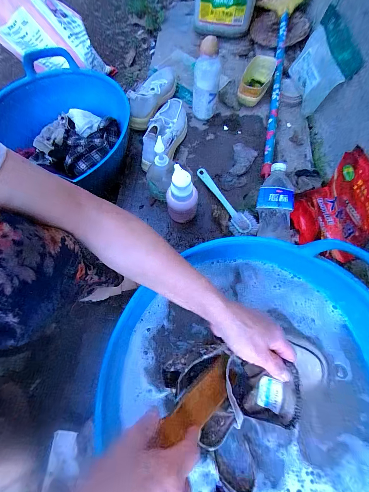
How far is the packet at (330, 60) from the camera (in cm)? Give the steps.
Edges: (333, 4), (305, 116)
Physical span ≈ 30.8 cm
Span in the image = √((333 − 305)² + (116 − 4)²) = 115 px
Focal length ≈ 220 px
Distance = focal length × physical span ÷ span in the image = 220 × 30.8 ÷ 115 = 58.9 cm
